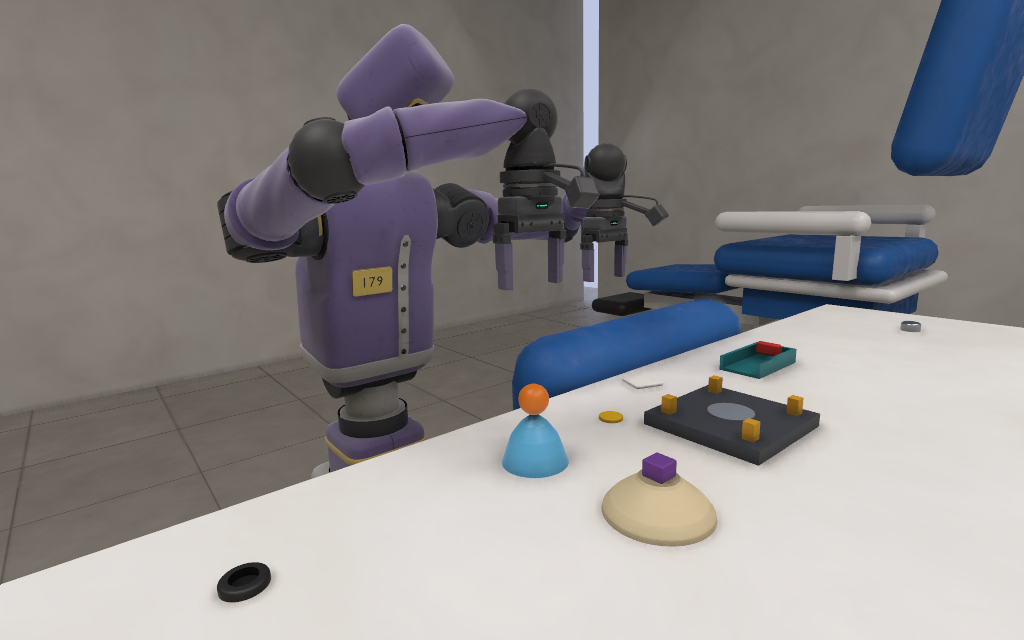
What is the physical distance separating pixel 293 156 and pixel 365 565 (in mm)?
393

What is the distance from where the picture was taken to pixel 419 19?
13.634 feet

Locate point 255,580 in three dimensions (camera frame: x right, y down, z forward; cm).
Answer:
(-20.9, 21.2, 43.9)

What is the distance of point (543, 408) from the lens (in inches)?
24.12

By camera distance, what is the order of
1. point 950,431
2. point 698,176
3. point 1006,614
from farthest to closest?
point 698,176 → point 950,431 → point 1006,614

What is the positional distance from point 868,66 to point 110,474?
476.0 centimetres

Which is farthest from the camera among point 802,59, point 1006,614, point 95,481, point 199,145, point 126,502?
point 802,59

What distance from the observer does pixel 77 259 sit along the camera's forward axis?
308.3 cm

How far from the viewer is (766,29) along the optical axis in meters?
3.921

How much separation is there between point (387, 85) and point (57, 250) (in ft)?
10.819

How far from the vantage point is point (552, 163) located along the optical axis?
1.968 ft

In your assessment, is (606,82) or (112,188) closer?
(112,188)

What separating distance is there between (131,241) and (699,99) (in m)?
4.207

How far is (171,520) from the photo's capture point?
193.2cm

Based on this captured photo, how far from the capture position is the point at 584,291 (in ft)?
20.863

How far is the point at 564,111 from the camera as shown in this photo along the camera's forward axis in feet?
17.133

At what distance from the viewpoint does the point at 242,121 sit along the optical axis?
11.490 feet

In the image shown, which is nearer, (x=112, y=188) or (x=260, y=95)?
(x=112, y=188)

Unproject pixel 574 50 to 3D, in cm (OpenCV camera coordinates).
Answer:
(60.1, -259.2, 518.6)

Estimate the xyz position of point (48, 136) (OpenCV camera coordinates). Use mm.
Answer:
(-2517, -997, 2928)

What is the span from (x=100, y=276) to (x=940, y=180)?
16.600 ft

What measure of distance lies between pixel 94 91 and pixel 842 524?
3.937m

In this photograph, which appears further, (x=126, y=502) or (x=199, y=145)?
(x=199, y=145)
